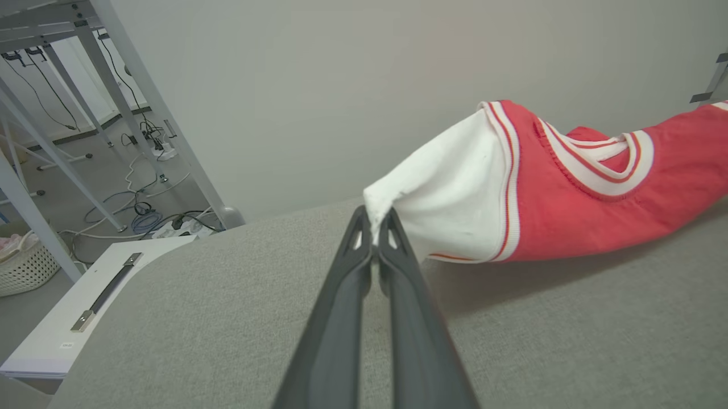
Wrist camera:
| distance camera to the point at (x=484, y=84) (m) | 0.53 |
| the white panel near (x=85, y=307) distance from viewpoint (m) | 0.55 |
| line length the white panel near (x=85, y=307) to the point at (x=566, y=370) (m) | 0.81 |
| the point at (x=139, y=249)/the point at (x=566, y=370) farther from lens | point at (x=139, y=249) |
| the point at (x=510, y=32) z-depth (m) | 0.48 |
| distance from camera to the point at (x=231, y=145) (m) | 0.54 |
| the point at (x=277, y=38) distance from viewpoint (m) | 0.44 |
| estimated depth of the point at (x=104, y=165) (m) | 1.71 |
